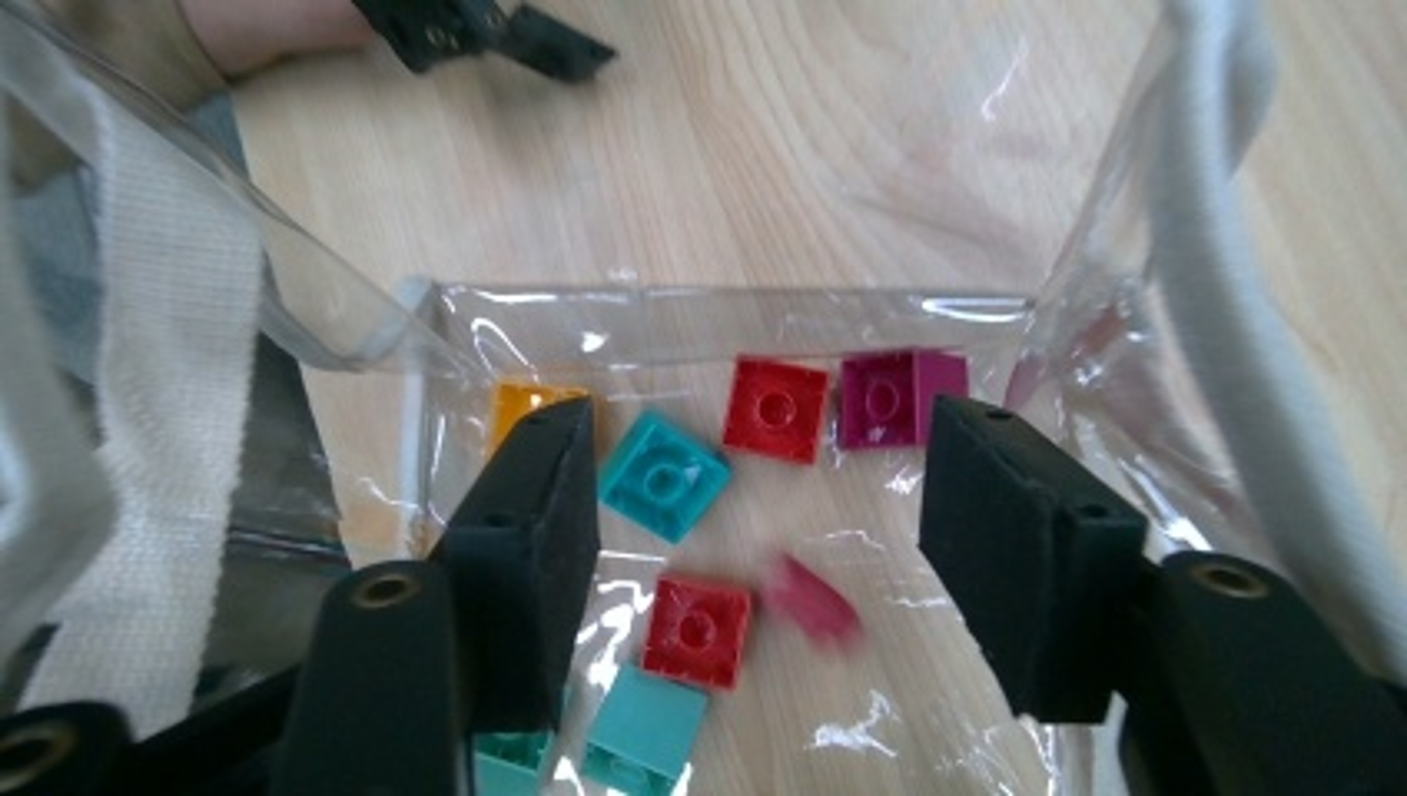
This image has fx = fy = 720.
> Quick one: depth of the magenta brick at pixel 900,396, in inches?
9 inches
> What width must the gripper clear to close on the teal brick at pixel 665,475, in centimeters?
4 centimeters
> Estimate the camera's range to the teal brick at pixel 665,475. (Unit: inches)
10 inches
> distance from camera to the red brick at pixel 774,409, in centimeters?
25 centimeters
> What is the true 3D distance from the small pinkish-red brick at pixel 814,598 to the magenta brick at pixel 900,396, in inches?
3 inches
